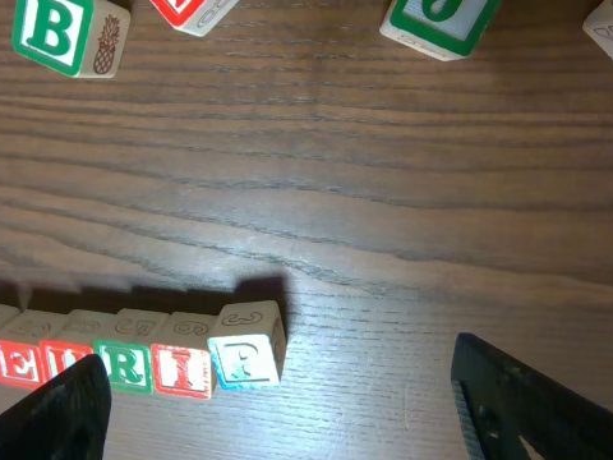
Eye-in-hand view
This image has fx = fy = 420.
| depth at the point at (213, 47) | 17.5 cm |
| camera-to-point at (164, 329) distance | 20.6 cm |
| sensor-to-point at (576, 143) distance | 17.9 cm |
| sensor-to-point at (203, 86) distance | 18.1 cm |
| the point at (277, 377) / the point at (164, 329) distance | 6.3 cm |
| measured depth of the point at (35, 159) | 19.8 cm |
